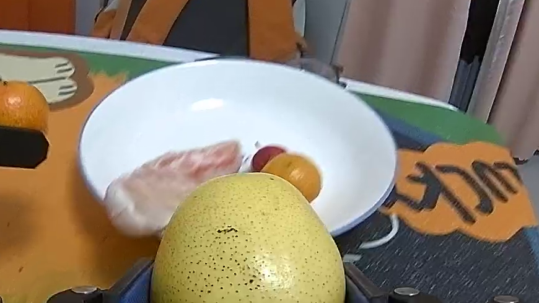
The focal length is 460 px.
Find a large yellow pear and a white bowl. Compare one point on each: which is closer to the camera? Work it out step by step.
Large yellow pear: pixel (247, 298), depth ≈ 10.2 cm
White bowl: pixel (189, 105), depth ≈ 35.7 cm
Comparison: 10.2 < 35.7
Closer: large yellow pear
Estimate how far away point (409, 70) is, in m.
1.512
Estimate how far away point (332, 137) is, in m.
0.334
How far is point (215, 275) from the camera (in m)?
0.106
